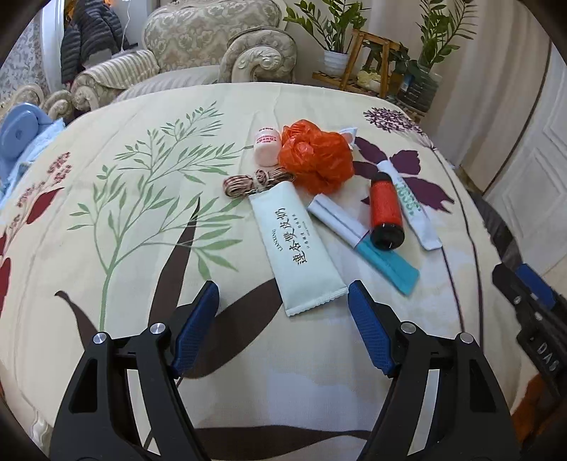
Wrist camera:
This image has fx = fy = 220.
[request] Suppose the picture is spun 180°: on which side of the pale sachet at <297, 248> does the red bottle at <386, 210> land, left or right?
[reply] Left
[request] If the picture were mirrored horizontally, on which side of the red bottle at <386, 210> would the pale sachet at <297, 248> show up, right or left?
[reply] Right
